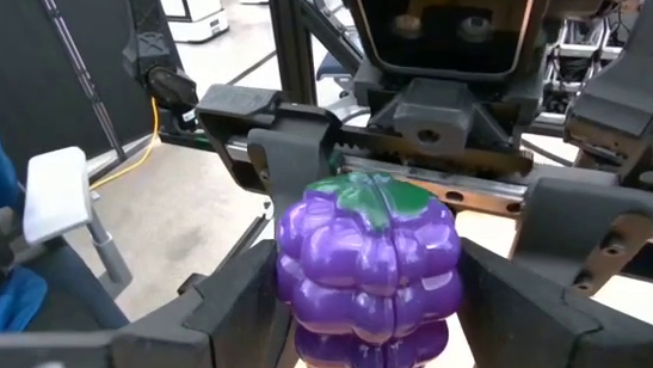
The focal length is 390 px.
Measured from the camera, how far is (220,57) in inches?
131.41

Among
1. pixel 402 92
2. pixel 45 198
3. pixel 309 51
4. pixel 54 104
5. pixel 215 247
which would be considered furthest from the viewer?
pixel 54 104

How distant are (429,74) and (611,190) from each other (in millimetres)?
60

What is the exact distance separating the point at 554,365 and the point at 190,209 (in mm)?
1841

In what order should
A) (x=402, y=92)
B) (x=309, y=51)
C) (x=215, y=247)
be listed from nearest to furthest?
1. (x=402, y=92)
2. (x=309, y=51)
3. (x=215, y=247)

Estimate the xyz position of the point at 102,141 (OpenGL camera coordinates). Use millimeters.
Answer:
(-1267, 240, -2159)

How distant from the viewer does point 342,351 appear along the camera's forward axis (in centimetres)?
8.3

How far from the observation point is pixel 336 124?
138 millimetres

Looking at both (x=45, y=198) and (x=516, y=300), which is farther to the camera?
(x=45, y=198)

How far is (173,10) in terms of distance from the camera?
352.9cm

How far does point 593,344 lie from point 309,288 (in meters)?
0.049

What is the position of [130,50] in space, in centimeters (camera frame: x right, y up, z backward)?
(-27.9, 18.9, -54.6)

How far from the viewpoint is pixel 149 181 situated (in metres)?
1.985

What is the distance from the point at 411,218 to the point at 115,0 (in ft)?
7.853

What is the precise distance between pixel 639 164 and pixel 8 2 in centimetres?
226.7

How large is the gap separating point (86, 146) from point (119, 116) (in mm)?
244

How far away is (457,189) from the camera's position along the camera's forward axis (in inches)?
5.07

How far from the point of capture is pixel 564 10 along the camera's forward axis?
0.102 metres

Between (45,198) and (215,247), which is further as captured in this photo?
(215,247)

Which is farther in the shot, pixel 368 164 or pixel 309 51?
pixel 309 51

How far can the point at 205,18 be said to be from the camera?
3.605m

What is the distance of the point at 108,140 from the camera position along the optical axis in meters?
2.185

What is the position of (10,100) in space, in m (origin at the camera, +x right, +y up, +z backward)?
(-1.466, 0.385, -1.766)
